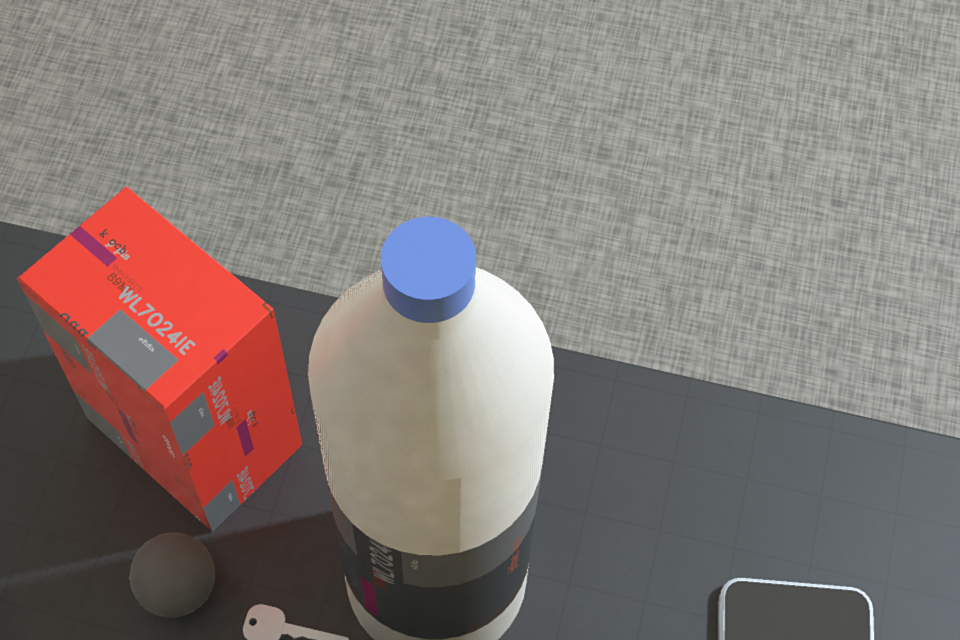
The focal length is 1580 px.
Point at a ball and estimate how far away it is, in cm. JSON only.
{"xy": [172, 575], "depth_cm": 72.9}
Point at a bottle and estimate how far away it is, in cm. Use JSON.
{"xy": [432, 437], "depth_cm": 53.4}
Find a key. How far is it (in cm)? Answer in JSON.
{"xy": [278, 626], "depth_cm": 75.5}
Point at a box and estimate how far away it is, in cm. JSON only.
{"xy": [167, 355], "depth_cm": 65.9}
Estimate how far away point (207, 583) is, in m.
0.740
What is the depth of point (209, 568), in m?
0.742
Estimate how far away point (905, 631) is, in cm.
76.2
